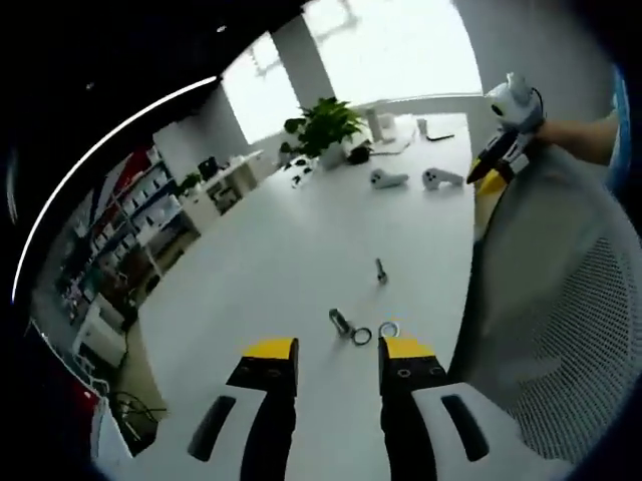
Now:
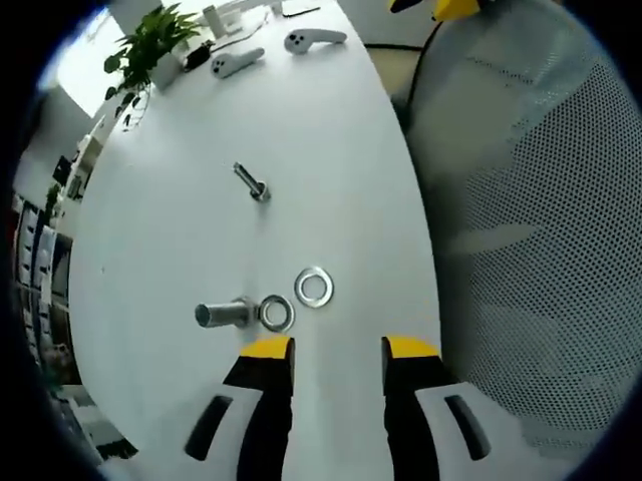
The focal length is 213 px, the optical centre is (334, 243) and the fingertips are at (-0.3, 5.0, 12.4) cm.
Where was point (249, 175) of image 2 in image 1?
[380, 266]
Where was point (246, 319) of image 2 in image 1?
[346, 332]
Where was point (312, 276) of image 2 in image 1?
[391, 326]
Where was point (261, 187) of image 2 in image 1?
[383, 274]
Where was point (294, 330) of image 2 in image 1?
[368, 348]
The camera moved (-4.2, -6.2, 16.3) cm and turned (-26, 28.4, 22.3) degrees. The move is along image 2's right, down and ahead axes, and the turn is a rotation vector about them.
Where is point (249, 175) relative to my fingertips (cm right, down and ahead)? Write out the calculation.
Same point in image 1: (380, 266)
Lens distortion: small
Without the rotation = (380, 266) rotated by (26, -28.4, -22.3) degrees = (257, 167)
Shift in x = 257 - 249 = 8 px, too small to triangulate
Depth ~ 18.0 cm
Right of the camera ~ -7.9 cm
Down from the camera ~ -6.3 cm
Offset = (right, down, depth) - fingertips = (-7.9, -6.3, 18.0) - (-0.3, 5.0, 12.4) = (-7.6, -11.3, 5.6) cm
Between the fingers? no
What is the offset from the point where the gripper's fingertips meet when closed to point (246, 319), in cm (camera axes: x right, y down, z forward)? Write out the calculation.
Same point in image 1: (346, 332)
Lens distortion: significant, but it mostly cancels in the depth
Without the rotation = (346, 332) rotated by (26, -28.4, -22.3) degrees = (254, 244)
Shift in y = 244 - 319 = -75 px
Pixels from centre = 244 - 243 = 1 px
Depth = (focal length * move down - pixels from centre * move ahead) / shift = (213 * (-6.2) - 1 * 16.3) / (-75) = (-1320.6 - 16.3) / (-75) = -1336.9 / (-75) = 17.8 cm
Right of the camera ~ -8.3 cm
Down from the camera ~ 7.1 cm
Offset = (right, down, depth) - fingertips = (-8.3, 7.1, 17.8) - (-0.3, 5.0, 12.4) = (-8.0, 2.1, 5.4) cm
Between the fingers? no
